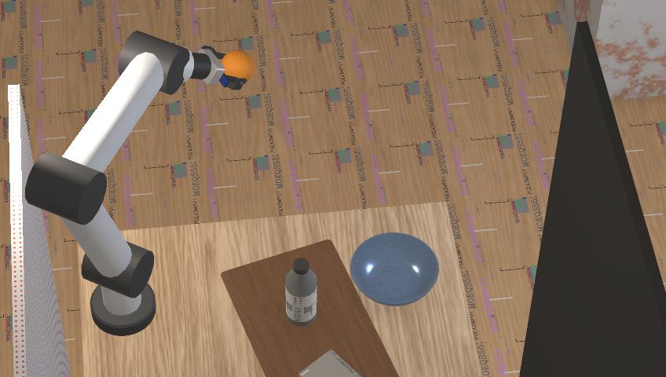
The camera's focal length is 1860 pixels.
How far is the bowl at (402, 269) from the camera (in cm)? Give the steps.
Real size ≈ 17.0 cm
Endpoints: (350, 269), (438, 269)
Size in pixels = 438 − 350 = 88 px
Depth = focal length × real size / size in pixels = 1860 × 17.0 / 88 = 359.3 cm
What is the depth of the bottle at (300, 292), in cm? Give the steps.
Real size ≈ 5.6 cm
Endpoints: (286, 292), (316, 292)
Size in pixels = 316 − 286 = 30 px
Depth = focal length × real size / size in pixels = 1860 × 5.6 / 30 = 347.2 cm
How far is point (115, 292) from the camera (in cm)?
348.3
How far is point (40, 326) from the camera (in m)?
3.355
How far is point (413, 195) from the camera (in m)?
4.680
